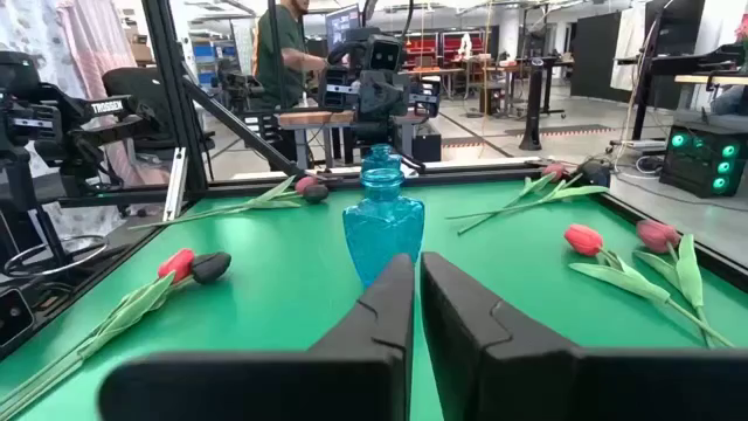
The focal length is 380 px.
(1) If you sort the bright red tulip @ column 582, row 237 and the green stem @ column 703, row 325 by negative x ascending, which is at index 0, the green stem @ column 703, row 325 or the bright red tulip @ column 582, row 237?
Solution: the green stem
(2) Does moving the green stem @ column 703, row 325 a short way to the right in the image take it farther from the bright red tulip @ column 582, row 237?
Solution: yes
